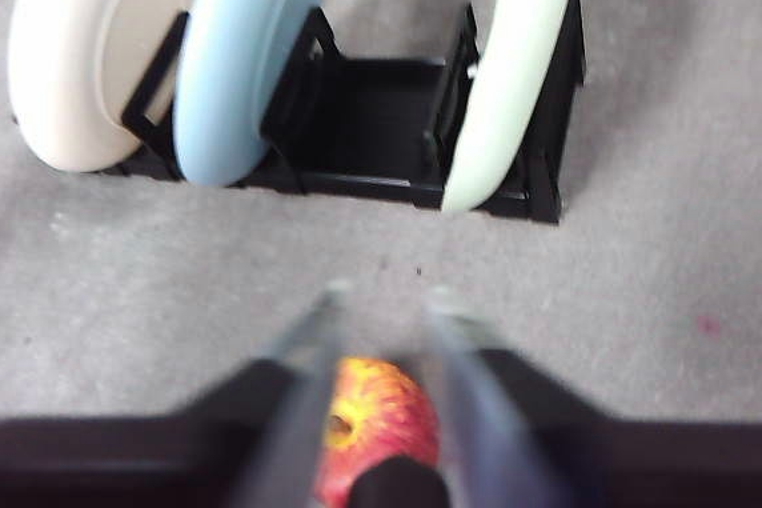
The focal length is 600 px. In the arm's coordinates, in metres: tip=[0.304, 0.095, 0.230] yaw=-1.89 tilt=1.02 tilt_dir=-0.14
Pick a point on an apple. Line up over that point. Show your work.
Apple: pixel (382, 418)
Spot straight below the gripper: (504, 479)
Offset right in the image ≈ -0.045 m
Offset up in the image ≈ 0.017 m
Image right, in the arm's axes = (cos(yaw), sin(yaw)) = (cos(-1.89), sin(-1.89)) = (-0.314, -0.949)
Image up, in the arm's axes = (-sin(yaw), cos(yaw)) = (0.949, -0.314)
Move = offset right × image right + offset up × image up = -0.045 × (-0.314, -0.949) + 0.017 × (0.949, -0.314) = (0.030, 0.037) m
New position = tip + move = (0.304, 0.095) + (0.030, 0.037) = (0.334, 0.132) m
Distance to move = √(0.030² + 0.037²) = 0.048 m
Lined up before moving (within 0.02 m)? 0.048 ≥ 0.02, so no
